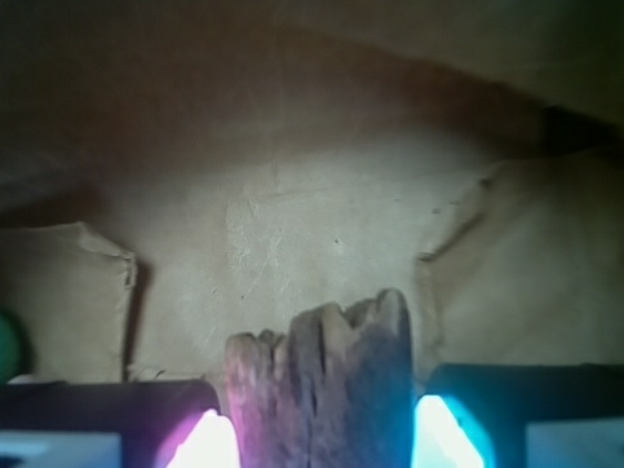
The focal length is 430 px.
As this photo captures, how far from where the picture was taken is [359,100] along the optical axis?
0.471 feet

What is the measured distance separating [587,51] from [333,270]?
92 millimetres

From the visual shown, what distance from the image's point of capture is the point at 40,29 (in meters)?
0.11

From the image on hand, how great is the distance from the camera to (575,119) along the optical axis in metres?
0.13

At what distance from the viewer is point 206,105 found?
0.14m

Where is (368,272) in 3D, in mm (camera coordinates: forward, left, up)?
(143, -19, -13)

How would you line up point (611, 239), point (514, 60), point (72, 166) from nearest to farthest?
point (514, 60), point (611, 239), point (72, 166)

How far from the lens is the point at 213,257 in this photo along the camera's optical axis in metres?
0.15

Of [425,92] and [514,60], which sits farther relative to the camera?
[425,92]

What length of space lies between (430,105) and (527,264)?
2.37 inches

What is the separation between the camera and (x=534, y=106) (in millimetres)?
135

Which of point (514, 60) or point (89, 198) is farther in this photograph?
point (89, 198)

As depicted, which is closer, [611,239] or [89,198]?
[611,239]

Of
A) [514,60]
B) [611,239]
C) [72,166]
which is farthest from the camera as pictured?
[72,166]

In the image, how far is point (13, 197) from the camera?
0.15 meters

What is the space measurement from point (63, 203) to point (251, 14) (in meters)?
0.10

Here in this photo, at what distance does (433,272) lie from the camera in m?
0.14

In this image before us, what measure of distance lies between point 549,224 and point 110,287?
14.9cm

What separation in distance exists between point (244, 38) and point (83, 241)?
0.08m

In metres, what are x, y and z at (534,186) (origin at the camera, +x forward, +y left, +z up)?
(0.135, -0.071, 0.015)

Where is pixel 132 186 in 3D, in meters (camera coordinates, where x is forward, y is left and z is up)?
(0.156, 0.066, 0.018)

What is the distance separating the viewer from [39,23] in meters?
0.11

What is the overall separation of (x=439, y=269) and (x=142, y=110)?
0.363 feet
